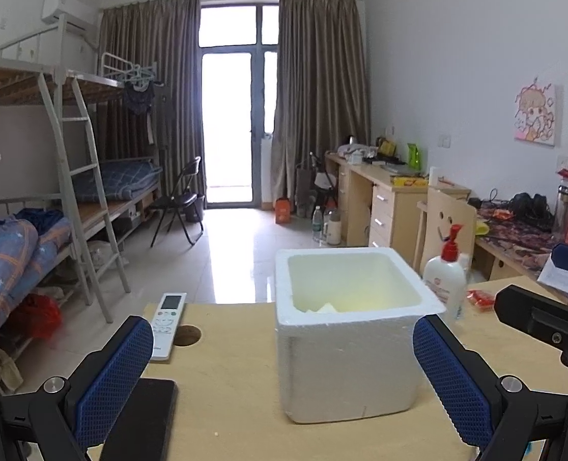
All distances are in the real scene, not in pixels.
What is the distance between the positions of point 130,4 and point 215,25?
118.0 centimetres

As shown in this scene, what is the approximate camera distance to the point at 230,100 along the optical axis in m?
3.523

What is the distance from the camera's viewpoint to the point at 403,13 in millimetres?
2254

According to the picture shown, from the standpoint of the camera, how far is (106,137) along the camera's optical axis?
10.898ft

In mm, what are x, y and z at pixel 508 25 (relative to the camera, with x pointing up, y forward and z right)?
(1103, 1090, 1222)

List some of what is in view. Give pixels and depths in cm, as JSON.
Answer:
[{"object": "wooden table", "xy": [260, 457], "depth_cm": 28.1}]

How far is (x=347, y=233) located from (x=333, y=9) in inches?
106.55

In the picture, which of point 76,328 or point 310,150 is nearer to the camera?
point 76,328

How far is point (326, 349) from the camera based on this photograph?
284 millimetres

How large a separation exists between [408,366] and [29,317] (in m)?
1.773

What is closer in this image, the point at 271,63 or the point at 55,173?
the point at 55,173

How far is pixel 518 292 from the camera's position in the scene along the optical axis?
0.357 feet

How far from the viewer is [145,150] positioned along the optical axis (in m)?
3.418

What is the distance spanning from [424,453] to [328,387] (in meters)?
0.150

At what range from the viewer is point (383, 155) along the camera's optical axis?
2780 millimetres

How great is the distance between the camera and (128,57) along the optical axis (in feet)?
9.946

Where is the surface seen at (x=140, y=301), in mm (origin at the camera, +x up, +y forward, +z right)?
(-463, 1838, -922)
